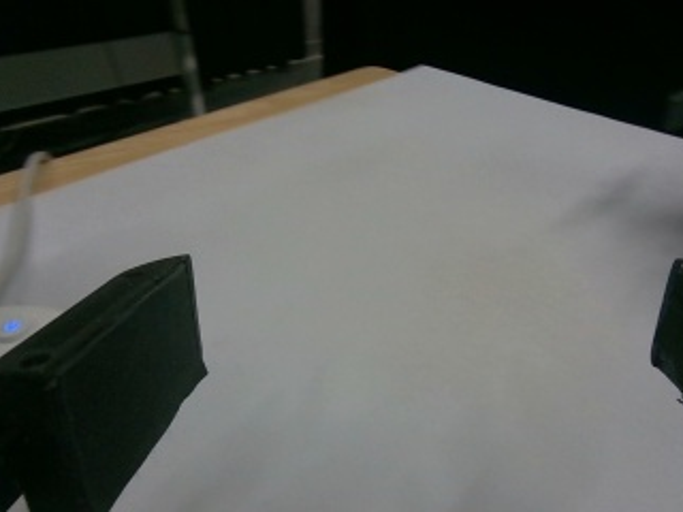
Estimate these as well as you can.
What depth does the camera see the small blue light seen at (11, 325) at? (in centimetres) approx. 24.0 centimetres
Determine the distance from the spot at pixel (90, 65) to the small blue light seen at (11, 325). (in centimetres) approx. 156.7 centimetres
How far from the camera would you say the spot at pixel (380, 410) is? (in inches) approx. 9.2 inches
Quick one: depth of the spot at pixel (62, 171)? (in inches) approx. 17.3 inches
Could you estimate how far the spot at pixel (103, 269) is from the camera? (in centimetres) approx. 32.0 centimetres
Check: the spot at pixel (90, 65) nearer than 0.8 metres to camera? no
